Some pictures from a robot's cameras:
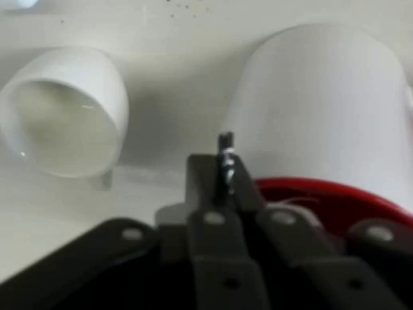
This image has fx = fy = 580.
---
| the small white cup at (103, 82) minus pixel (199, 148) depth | -0.061m |
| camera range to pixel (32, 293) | 0.099m |
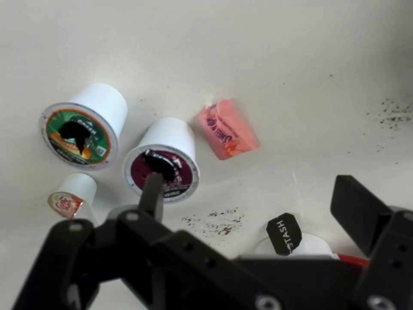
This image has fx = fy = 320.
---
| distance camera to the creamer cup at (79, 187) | 0.251m |
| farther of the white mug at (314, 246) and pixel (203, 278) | the white mug at (314, 246) |
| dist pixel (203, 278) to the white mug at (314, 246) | 0.230m |
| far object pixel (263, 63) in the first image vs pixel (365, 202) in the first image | pixel (263, 63) in the first image |
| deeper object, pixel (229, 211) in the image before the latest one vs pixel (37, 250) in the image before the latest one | pixel (37, 250) in the image before the latest one |
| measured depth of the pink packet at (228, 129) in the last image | 0.223m |
